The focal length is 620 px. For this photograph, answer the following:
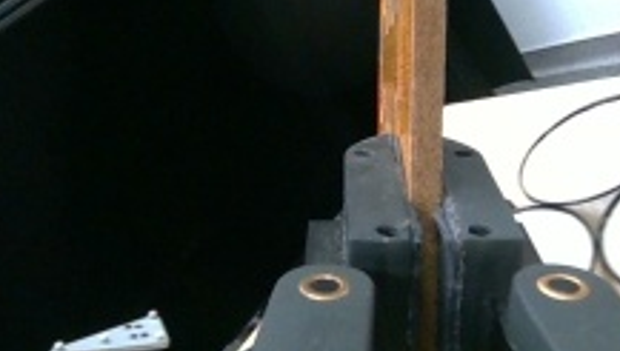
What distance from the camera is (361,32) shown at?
5.588 ft

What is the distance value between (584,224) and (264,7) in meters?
1.388

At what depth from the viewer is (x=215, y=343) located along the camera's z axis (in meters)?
1.501

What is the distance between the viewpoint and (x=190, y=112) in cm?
148.0

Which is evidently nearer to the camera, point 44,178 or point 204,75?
point 44,178

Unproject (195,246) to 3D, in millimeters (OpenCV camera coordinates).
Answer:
(-265, 166, 1489)

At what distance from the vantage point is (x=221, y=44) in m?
1.515

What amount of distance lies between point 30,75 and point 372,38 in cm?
88.0

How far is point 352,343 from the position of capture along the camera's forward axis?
0.063 metres

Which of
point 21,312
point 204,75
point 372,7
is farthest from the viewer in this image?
point 372,7

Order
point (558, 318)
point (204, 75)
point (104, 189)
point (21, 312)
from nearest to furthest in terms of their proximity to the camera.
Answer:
point (558, 318), point (21, 312), point (104, 189), point (204, 75)

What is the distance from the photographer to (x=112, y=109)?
54.32 inches

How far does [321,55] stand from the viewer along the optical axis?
65.13 inches

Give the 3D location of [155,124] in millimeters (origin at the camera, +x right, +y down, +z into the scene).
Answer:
(-347, -118, 1435)

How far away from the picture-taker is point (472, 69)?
166.8 centimetres

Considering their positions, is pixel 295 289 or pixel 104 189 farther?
pixel 104 189

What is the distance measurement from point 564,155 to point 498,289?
0.991ft

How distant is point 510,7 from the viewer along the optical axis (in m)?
1.816

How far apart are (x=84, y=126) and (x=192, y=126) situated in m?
0.244

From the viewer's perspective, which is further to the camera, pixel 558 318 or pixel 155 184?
pixel 155 184

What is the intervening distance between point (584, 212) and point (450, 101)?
57.09 inches

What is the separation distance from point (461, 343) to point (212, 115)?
1.462 metres

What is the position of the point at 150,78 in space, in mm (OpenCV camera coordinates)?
(-359, -221, 1423)
